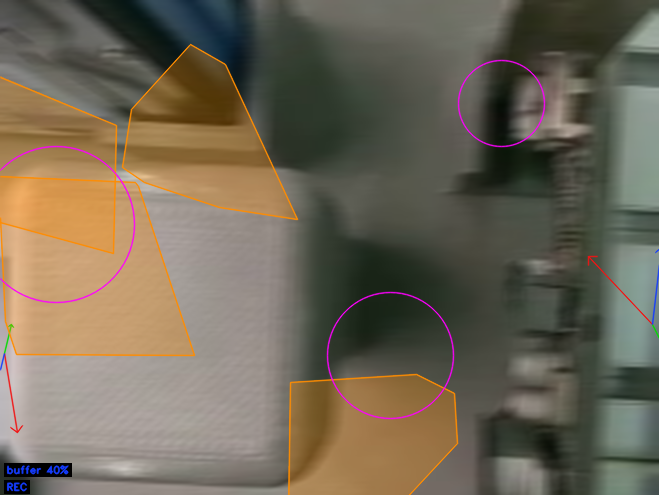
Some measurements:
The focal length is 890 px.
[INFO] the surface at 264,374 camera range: 3.1 in
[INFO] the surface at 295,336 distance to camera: 3.1 in
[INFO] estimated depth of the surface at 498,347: 8.5 in
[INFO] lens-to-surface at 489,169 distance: 7.7 in
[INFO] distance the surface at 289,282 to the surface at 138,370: 0.6 in
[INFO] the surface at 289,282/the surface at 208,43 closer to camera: The surface at 289,282
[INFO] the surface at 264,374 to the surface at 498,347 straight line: 5.8 in
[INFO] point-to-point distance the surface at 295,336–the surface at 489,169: 5.0 in
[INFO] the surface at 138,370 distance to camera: 3.1 in
